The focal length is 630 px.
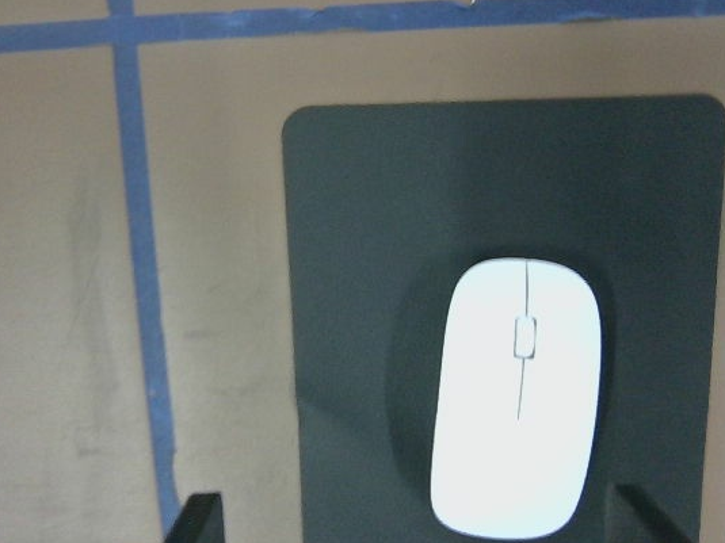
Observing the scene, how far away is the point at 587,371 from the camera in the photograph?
230 millimetres

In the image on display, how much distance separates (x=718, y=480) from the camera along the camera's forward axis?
25.2 cm

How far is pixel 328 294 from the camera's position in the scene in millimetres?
248

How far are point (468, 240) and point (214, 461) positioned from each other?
0.454ft

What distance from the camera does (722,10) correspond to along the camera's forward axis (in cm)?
22.3

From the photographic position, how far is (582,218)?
0.779ft

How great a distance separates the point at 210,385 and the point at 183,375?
12mm

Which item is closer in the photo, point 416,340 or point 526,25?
point 526,25

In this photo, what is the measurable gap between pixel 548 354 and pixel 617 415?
0.153 feet

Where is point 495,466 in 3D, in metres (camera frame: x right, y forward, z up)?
(0.050, 0.238, -0.074)

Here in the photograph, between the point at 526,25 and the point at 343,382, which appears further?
the point at 343,382

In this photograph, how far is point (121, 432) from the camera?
0.861 feet

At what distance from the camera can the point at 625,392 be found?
248 mm

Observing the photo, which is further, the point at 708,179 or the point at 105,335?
the point at 105,335

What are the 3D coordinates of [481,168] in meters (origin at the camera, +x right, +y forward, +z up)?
(0.045, 0.236, 0.039)

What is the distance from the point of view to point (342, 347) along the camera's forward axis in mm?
251

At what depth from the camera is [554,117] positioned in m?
0.23

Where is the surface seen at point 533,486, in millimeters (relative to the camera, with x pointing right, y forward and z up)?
(65, 239, -82)

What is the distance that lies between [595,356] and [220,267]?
146mm

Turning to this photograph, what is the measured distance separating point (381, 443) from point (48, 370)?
0.14 m

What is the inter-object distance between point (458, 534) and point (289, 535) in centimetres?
7.1
